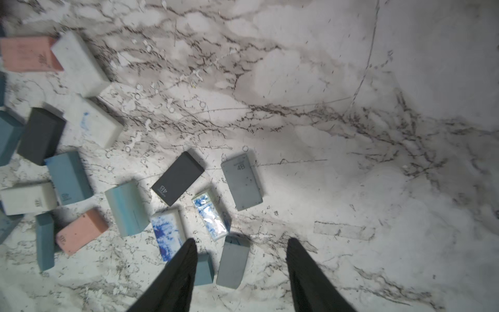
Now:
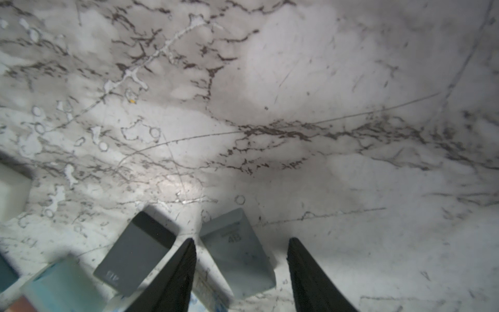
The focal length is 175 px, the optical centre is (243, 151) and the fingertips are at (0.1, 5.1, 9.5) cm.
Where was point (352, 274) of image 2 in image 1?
[309, 204]
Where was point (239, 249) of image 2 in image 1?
[243, 174]
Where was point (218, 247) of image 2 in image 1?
[231, 172]
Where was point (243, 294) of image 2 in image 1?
[242, 207]
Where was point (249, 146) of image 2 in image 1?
[253, 116]
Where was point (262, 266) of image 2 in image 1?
[256, 186]
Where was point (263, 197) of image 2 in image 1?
[259, 148]
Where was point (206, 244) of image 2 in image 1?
[224, 170]
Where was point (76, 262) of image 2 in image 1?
[136, 185]
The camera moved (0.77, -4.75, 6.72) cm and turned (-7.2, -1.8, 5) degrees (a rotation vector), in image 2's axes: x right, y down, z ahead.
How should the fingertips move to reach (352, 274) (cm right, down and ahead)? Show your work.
Match in image 1: (309, 204)
Lens distortion: small
With the camera's turn undone = (309, 204) rotated by (7.2, 1.8, -5) degrees = (317, 175)
Parallax in y = 175 - 274 = -99 px
Pixels from centre = 175 - 151 = 24 px
Depth = (focal length * move down - pixels from centre * move ahead) / parallax = (175 * (-4.75) - 24 * 6.72) / (-99) = (-831.25 - 161.28) / (-99) = -992.53 / (-99) = 10.0 cm
Right of the camera ≈ 6.3 cm
Down from the camera ≈ 6.6 cm
From the fingertips = (right, down, depth) - fingertips = (6.3, 6.6, 10.0) - (0.1, 5.1, 9.5) = (6.2, 1.5, 0.5) cm
Between the fingers? no
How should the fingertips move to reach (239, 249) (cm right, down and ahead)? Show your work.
Match in image 1: (243, 174)
Lens distortion: small
With the camera's turn undone = (243, 174) rotated by (7.2, 1.8, -5) degrees = (250, 152)
Parallax in y = 152 - 249 = -97 px
Pixels from centre = 152 - 151 = 1 px
Depth = (focal length * move down - pixels from centre * move ahead) / parallax = (175 * (-4.75) - 1 * 6.72) / (-97) = (-831.25 - 6.72) / (-97) = -837.97 / (-97) = 8.6 cm
Right of the camera ≈ -0.2 cm
Down from the camera ≈ 4.5 cm
From the fingertips = (right, down, depth) - fingertips = (-0.2, 4.5, 8.6) - (0.1, 5.1, 9.5) = (-0.3, -0.6, -0.9) cm
Between the fingers? yes
